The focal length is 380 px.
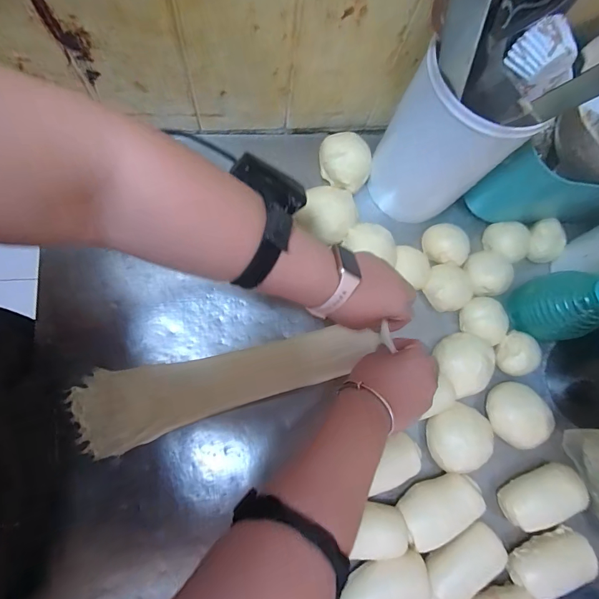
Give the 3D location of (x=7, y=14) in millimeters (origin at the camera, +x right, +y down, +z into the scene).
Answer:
(-259, -252, 333)

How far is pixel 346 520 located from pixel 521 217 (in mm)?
449

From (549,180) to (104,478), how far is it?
60.2cm

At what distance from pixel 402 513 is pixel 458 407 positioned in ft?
0.46

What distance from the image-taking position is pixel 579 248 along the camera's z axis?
1.601 ft

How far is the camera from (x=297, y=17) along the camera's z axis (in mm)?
365

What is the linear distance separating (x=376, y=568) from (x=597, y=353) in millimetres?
350

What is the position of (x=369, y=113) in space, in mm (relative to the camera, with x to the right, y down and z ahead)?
(96, -257, 518)

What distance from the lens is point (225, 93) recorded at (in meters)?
0.45

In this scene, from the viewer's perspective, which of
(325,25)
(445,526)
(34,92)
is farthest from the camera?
(445,526)

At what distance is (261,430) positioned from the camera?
44.8 cm

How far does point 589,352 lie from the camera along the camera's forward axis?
0.45 m

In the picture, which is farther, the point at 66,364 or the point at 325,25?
the point at 66,364

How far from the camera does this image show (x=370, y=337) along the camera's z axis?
17.56 inches

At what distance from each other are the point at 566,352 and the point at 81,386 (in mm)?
593

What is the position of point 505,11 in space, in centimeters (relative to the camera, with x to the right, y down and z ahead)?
(12.2, -17.1, 22.3)

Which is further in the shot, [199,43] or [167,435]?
[167,435]

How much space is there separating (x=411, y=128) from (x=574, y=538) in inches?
20.22

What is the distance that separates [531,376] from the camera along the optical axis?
50.8 cm

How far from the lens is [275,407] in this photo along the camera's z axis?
451mm

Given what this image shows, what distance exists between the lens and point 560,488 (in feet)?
1.43

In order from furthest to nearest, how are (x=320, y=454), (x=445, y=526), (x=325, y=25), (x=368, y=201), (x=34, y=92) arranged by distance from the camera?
(x=368, y=201), (x=445, y=526), (x=325, y=25), (x=320, y=454), (x=34, y=92)

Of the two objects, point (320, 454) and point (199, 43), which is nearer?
point (320, 454)
